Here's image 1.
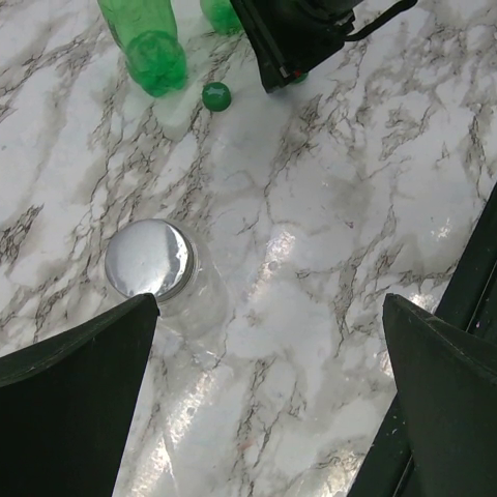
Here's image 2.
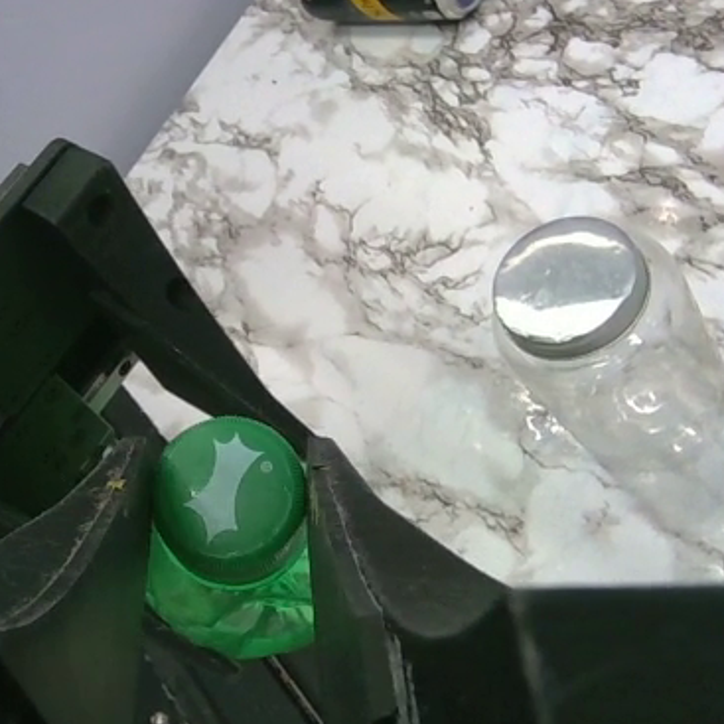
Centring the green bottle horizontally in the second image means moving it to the right.
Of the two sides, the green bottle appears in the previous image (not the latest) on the left.
